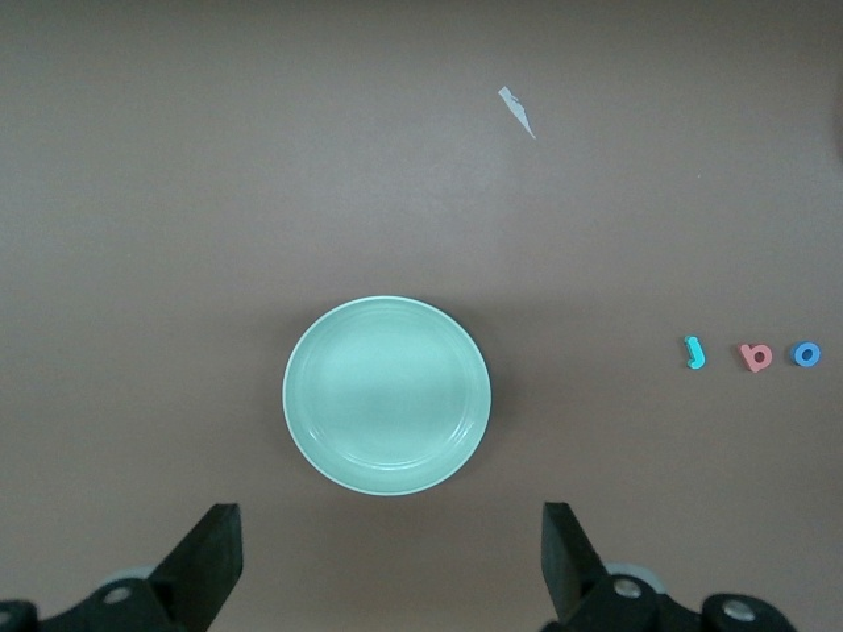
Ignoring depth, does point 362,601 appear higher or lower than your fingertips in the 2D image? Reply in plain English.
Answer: Point 362,601 is lower in the 2D image.
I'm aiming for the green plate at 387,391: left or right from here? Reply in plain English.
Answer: To reach the green plate at 387,391, the hand has to go left.
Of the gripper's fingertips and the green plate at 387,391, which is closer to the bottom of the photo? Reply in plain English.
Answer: The gripper's fingertips are nearer the bottom of the photo than the green plate at 387,391.
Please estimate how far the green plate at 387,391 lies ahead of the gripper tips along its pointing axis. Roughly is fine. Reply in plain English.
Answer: Projected onto the approach axis, the distance from the fingertips to the green plate at 387,391 comes to 0.34 metres.
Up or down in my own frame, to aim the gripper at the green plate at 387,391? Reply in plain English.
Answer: To aim directly at the green plate at 387,391, the end effector must shift, in its own frame, down.
